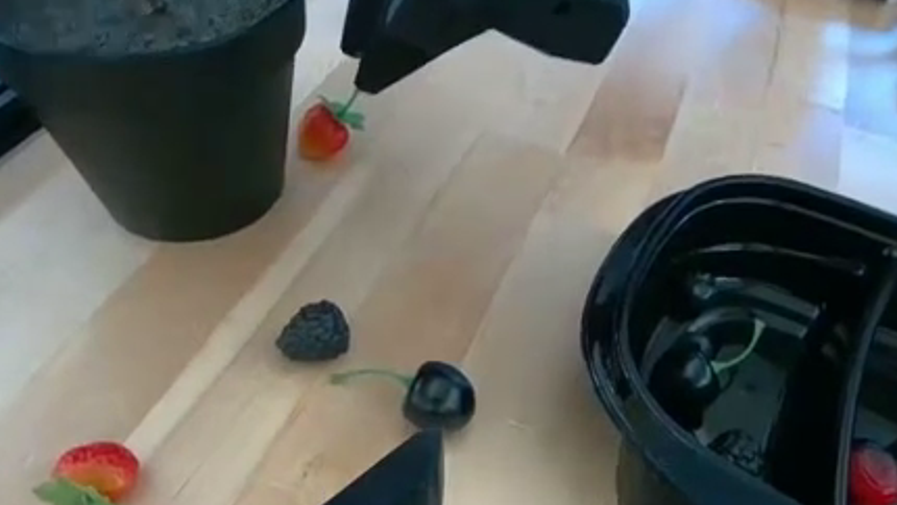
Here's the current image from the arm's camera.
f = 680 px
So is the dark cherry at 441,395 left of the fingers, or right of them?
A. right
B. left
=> B
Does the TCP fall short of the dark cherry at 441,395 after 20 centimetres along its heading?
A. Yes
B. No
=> B
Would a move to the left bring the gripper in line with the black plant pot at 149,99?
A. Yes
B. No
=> A
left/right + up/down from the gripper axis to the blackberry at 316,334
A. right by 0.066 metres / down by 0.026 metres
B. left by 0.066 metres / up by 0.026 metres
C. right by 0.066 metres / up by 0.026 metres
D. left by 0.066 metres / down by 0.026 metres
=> D
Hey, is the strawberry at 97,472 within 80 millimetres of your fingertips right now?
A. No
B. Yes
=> A
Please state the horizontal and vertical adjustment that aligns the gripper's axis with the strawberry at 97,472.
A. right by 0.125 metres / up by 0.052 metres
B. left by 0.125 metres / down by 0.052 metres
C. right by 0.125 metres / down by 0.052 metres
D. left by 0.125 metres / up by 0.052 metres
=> B
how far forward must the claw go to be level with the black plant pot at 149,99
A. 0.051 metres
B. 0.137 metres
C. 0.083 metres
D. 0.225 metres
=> B
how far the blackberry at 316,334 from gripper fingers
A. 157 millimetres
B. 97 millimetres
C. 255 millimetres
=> A
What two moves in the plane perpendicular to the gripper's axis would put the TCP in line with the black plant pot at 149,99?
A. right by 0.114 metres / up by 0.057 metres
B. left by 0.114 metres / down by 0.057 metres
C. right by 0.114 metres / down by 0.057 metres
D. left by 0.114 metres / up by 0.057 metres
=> D
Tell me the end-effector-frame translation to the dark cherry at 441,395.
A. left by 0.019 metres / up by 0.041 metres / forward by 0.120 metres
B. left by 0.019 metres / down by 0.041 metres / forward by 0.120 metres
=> B
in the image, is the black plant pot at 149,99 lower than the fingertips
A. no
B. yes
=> A
